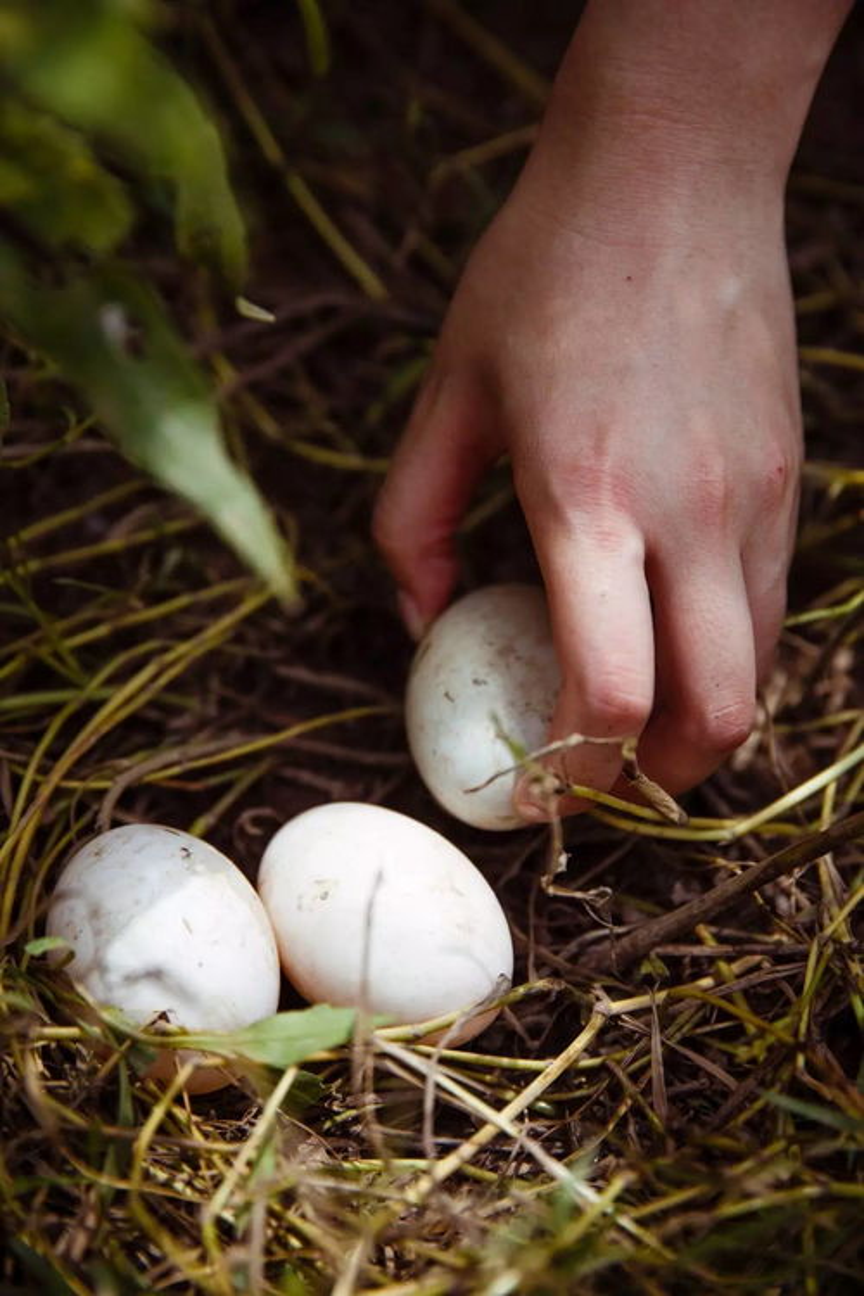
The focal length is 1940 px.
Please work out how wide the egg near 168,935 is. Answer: ~4.1 centimeters
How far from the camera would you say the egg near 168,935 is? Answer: ~40.4 centimeters
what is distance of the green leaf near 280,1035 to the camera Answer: ~39.0 centimeters
